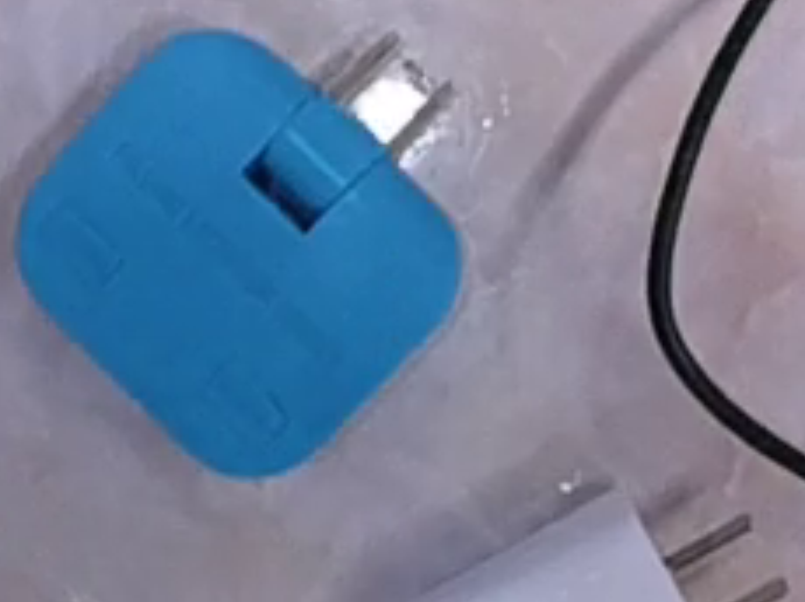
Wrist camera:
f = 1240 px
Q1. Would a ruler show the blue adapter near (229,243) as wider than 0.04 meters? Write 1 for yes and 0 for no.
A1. 1

